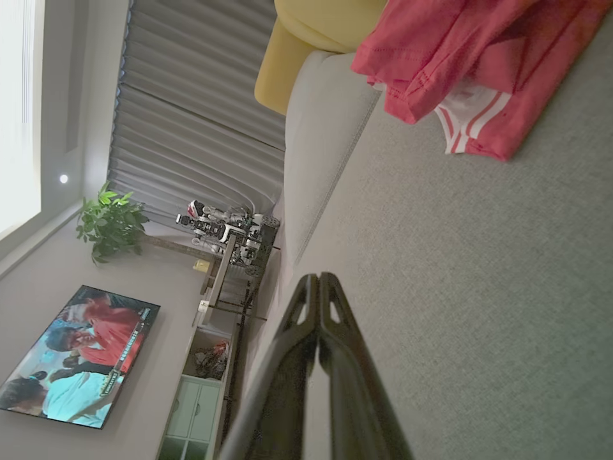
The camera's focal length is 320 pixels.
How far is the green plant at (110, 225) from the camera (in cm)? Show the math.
Physical size ≈ 77.9 cm
Opposite edges: (88, 200), (136, 254)
Apparent size = sqrt((136 - 88)^2 + (254 - 200)^2) = 72 px
Distance from the camera = focal length * physical size / apparent size = 320 * 77.9 / 72 = 346.2 cm
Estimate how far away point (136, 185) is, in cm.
411.9
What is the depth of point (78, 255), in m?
3.330
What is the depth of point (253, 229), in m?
3.391
